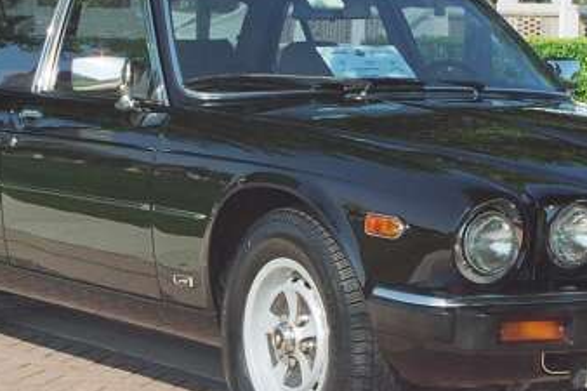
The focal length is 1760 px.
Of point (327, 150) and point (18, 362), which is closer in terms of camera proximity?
point (327, 150)

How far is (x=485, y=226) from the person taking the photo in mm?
5451

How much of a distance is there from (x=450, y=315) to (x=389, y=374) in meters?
0.49

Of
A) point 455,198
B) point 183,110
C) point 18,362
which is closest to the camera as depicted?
point 455,198

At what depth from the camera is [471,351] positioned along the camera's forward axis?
5338mm

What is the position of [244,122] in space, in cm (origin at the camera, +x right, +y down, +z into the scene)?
(-18, -26, 633)

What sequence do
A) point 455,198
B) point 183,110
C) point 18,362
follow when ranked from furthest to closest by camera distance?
point 18,362, point 183,110, point 455,198

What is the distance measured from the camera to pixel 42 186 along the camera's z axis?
7.25 metres

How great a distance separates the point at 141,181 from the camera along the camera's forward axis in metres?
6.65

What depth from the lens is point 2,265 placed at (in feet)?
25.2

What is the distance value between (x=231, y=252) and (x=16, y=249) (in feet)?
4.73

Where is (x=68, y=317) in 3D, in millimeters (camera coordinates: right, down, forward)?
(-1147, 621, 9116)

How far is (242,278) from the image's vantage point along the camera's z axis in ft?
20.2

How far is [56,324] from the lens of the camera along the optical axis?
8939 millimetres

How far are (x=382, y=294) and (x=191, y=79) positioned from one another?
5.15 feet

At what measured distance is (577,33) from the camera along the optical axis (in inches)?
1868

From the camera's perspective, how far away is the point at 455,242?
5399 mm

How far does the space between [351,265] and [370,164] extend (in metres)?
0.33

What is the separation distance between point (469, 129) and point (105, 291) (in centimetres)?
170

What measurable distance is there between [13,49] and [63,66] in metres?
0.55

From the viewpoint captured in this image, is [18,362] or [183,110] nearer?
[183,110]

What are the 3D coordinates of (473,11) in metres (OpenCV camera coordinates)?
(0.77, -0.79, 7.56)

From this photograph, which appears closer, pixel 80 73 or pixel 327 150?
pixel 327 150
